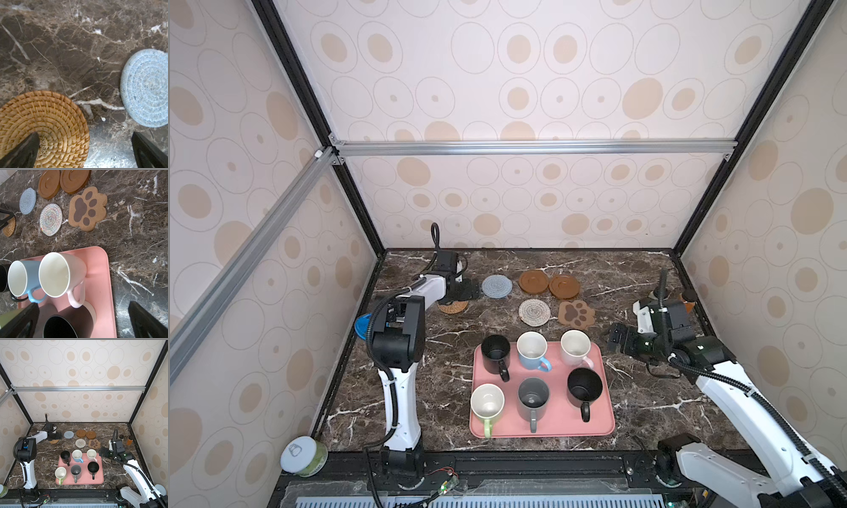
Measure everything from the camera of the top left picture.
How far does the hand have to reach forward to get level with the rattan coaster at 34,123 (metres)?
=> About 0.009 metres along the axis.
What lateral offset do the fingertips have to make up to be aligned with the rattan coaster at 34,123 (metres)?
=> Best guess: 0.053 metres left.
